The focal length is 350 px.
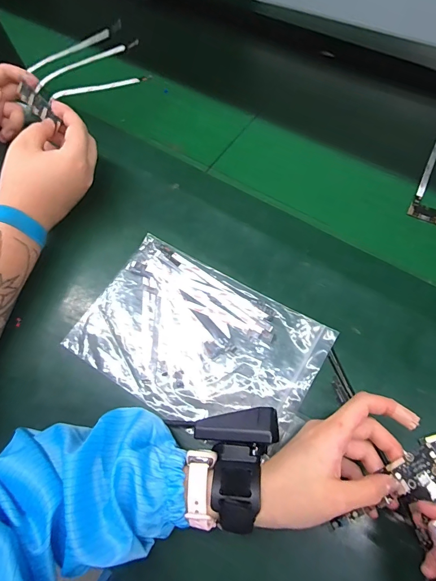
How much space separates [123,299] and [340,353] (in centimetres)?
24.2

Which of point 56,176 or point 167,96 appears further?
point 167,96

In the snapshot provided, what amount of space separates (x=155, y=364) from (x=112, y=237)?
167mm

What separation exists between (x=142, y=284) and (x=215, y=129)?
256 mm

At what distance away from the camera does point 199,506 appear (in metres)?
0.260

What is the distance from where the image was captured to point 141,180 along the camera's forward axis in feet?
1.487

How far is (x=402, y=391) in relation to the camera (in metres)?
0.344

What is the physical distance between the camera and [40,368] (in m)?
0.376

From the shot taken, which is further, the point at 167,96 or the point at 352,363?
the point at 167,96

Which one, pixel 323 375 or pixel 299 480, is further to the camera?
pixel 323 375

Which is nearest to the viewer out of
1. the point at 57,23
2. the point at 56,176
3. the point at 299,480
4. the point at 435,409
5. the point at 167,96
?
the point at 299,480

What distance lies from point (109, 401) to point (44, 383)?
7.7 centimetres

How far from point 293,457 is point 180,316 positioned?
0.184 meters

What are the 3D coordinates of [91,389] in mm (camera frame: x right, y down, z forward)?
(-130, 102, 363)

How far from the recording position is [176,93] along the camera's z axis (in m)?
0.511

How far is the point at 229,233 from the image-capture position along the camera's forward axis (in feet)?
1.395

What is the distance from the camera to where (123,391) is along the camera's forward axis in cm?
35.7

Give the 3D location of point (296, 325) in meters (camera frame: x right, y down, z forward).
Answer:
(0.083, 0.037, 0.371)

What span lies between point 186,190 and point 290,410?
290mm

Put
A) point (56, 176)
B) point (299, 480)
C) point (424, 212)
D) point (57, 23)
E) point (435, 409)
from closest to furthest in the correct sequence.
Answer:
point (299, 480) < point (435, 409) < point (56, 176) < point (424, 212) < point (57, 23)

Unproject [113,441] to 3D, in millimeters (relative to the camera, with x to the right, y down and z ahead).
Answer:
(-87, 126, 292)

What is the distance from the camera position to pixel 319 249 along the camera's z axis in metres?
0.400

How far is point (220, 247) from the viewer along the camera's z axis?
419mm
